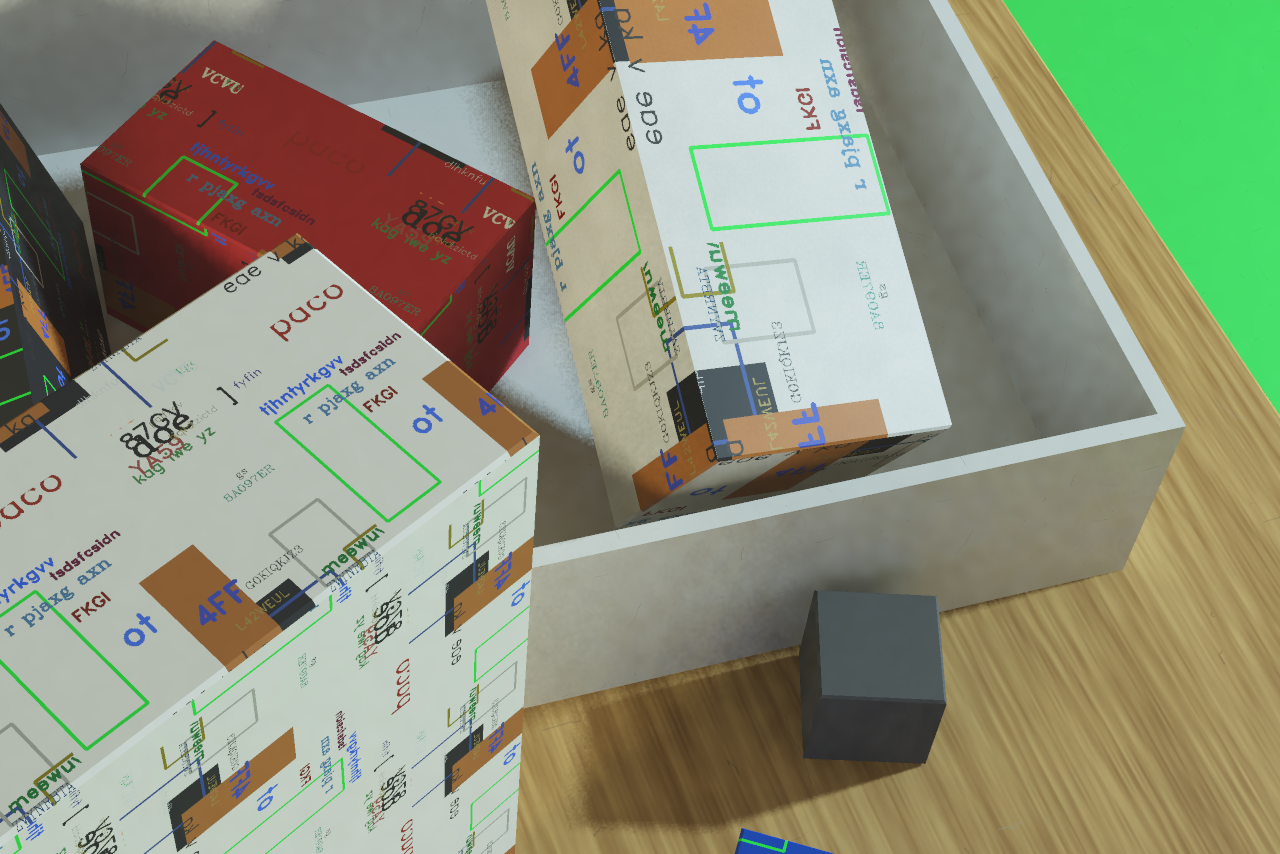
depth gap the box seen at [318, 180] vs the surface at [323, 524]: 34.7 cm.
straight-line distance the box seen at [318, 180] to the surface at [323, 524]: 36.2 cm.
straight-line distance the cube seen at [871, 677] to the surface at [754, 842]: 8.8 cm.
the surface at [754, 842]-the surface at [488, 198] closer to camera: The surface at [754, 842].
